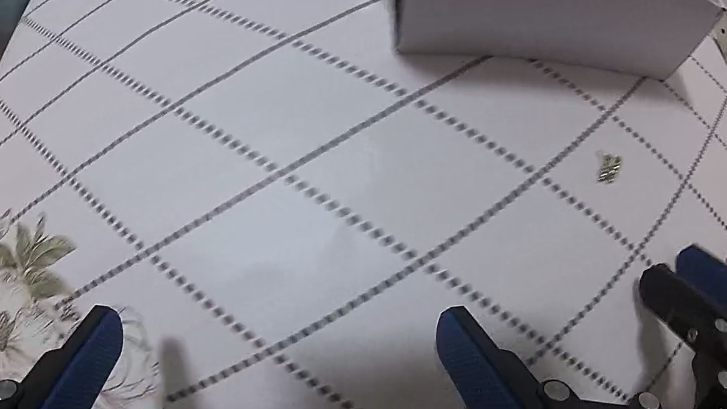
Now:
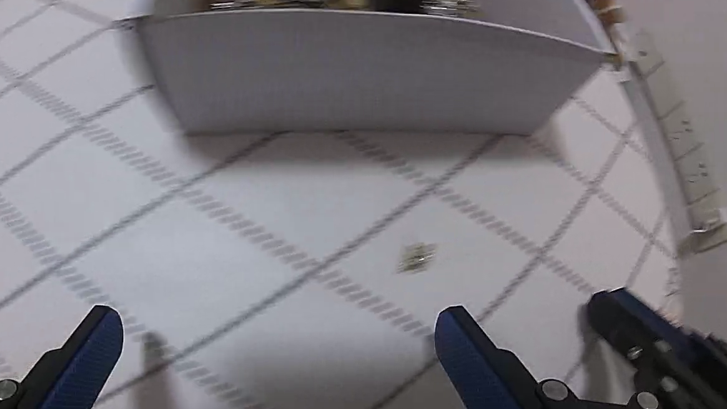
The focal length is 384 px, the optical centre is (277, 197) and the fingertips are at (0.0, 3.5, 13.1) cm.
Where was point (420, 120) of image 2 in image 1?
[592, 56]
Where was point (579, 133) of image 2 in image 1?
[697, 85]
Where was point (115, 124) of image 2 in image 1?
[324, 41]
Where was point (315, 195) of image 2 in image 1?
[526, 111]
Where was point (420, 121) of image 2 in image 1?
[592, 56]
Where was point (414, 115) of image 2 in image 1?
[590, 49]
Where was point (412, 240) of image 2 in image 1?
[604, 152]
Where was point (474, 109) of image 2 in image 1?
[631, 49]
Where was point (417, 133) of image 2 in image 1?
[588, 68]
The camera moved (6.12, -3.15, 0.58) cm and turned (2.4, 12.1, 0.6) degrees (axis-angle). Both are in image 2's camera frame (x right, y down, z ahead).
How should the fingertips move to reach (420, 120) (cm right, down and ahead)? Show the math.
Match in image 1: (592, 56)
Lens distortion: too large to triangulate
Depth ≈ 15.8 cm
Right of the camera ≈ 6.3 cm
Down from the camera ≈ -3.3 cm
Offset = (right, down, depth) - fingertips = (6.3, -3.3, 15.8) - (0.0, 3.5, 13.1) = (6.3, -6.8, 2.7) cm
Between the fingers? no
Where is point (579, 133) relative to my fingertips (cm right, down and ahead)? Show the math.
Match in image 1: (697, 85)
Lens distortion: too large to triangulate
Depth ≈ 17.2 cm
Right of the camera ≈ 17.8 cm
Down from the camera ≈ -3.8 cm
Offset = (right, down, depth) - fingertips = (17.8, -3.8, 17.2) - (0.0, 3.5, 13.1) = (17.8, -7.3, 4.1) cm
Between the fingers? no
